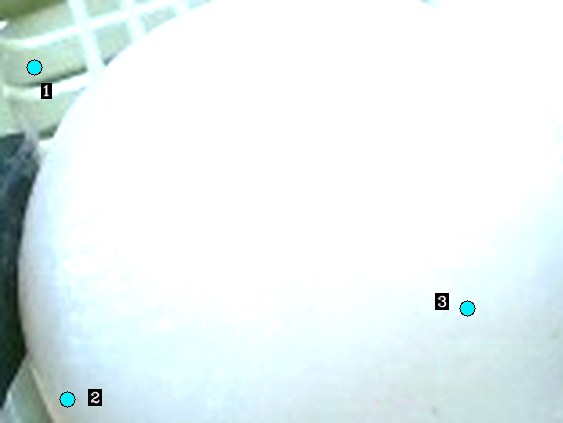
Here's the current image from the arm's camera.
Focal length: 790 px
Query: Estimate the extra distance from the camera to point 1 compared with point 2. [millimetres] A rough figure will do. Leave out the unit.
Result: 56
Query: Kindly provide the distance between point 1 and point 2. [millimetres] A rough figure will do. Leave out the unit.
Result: 75
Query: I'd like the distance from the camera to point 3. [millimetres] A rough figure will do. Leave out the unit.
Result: 76
